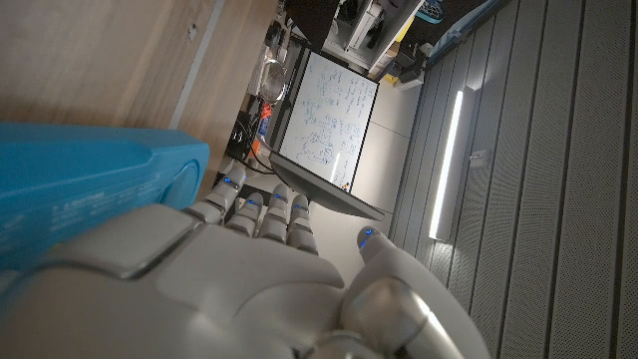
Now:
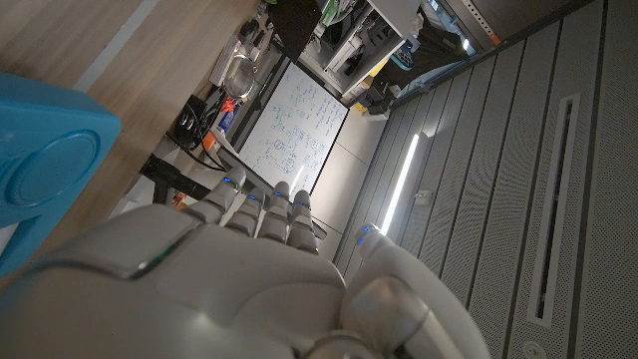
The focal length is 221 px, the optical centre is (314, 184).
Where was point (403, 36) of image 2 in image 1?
out of view
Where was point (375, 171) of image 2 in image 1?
[417, 141]
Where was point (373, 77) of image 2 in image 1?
[399, 42]
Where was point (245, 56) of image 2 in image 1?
[274, 59]
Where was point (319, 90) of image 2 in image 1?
[344, 72]
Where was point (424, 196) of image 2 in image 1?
[480, 157]
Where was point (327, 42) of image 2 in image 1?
[344, 20]
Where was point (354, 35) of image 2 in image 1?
[371, 3]
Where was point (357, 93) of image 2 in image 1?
[384, 64]
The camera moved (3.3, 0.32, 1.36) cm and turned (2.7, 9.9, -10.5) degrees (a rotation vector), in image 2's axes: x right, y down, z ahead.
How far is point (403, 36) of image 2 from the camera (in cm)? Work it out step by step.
Same point in image 1: out of view, so can't triangulate
Estimated depth ≈ 166.6 cm
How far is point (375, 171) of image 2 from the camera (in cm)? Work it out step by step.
Same point in image 1: (417, 141)
Lens distortion: small
With the camera's turn undone = (417, 141) rotated by (-2.7, -9.9, 10.5) degrees = (378, 169)
Disparity in x = 378 - 375 = 3 px, too small to triangulate
Estimated depth ≈ 250.7 cm
